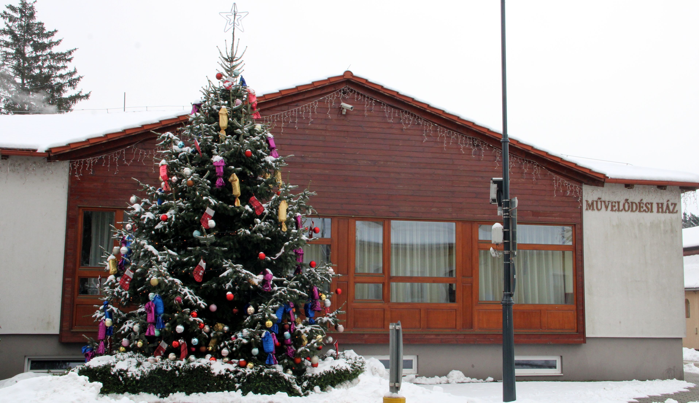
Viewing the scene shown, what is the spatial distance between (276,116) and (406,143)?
2.93 metres

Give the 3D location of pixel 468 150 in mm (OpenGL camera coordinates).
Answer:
(2692, 1157, -12789)

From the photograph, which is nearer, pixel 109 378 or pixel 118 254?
pixel 109 378

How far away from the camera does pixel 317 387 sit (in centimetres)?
865

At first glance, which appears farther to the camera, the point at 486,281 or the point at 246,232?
the point at 486,281

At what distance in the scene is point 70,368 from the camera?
33.5 ft

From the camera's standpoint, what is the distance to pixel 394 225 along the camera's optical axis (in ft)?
40.9

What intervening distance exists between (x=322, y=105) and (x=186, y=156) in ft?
13.3

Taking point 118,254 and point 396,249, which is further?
point 396,249

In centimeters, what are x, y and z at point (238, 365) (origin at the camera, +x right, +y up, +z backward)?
(-166, -245, -844)

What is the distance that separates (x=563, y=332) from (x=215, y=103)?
8967 millimetres

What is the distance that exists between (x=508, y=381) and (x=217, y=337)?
4.83 m

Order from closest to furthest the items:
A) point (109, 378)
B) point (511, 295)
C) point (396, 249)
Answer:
point (109, 378) → point (511, 295) → point (396, 249)

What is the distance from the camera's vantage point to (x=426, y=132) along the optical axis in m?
12.7

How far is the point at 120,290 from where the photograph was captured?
888 cm

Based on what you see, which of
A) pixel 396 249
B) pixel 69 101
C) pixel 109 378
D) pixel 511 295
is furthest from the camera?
pixel 69 101

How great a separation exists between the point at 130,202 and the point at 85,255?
212cm

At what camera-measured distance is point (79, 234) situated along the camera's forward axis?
1133 cm

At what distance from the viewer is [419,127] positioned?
12680mm

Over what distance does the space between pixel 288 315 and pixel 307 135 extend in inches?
180

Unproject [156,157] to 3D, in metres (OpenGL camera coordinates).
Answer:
(-3.93, 0.89, -11.52)

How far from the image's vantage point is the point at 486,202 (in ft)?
41.7

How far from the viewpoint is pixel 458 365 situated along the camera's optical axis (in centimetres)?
1222
